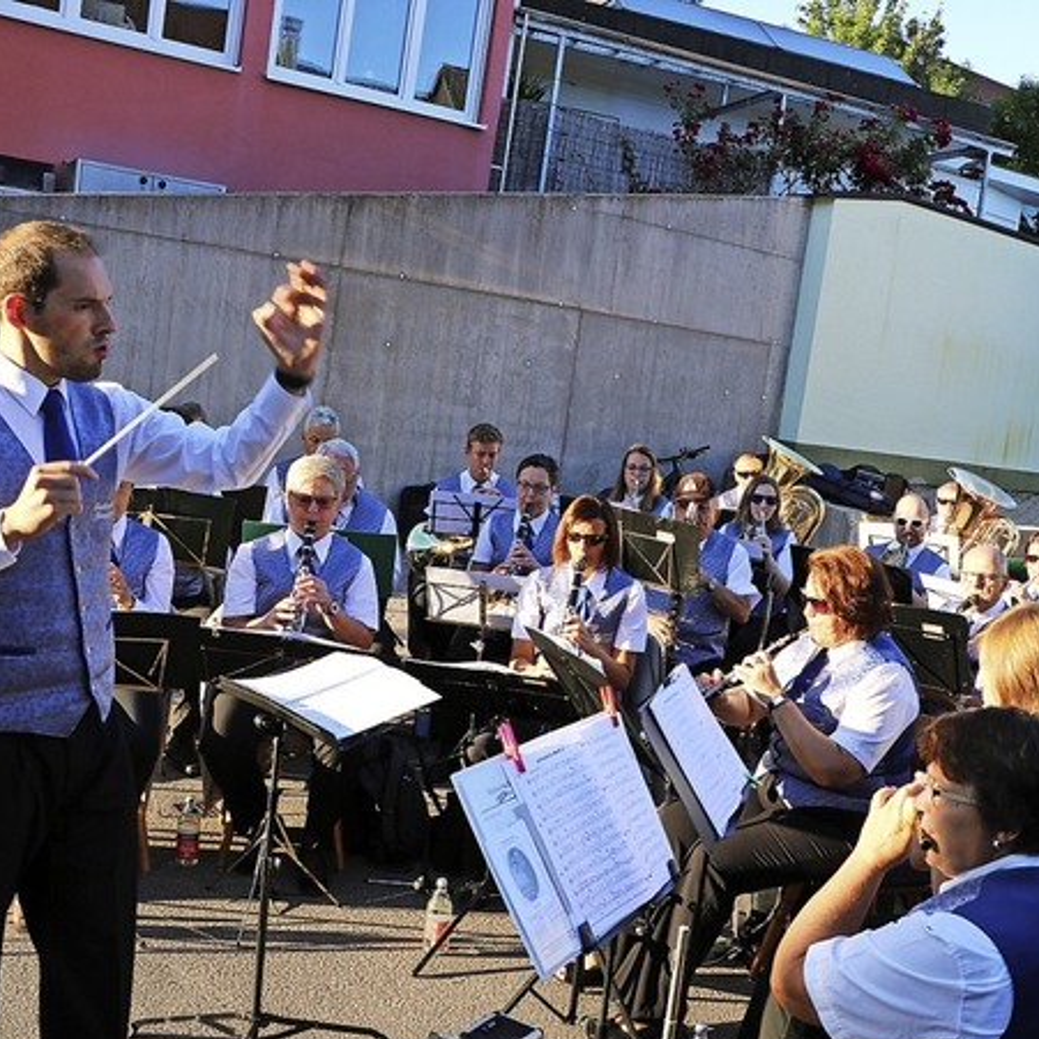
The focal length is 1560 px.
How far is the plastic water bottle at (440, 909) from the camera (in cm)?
555.9
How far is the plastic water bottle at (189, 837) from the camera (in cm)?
621.1
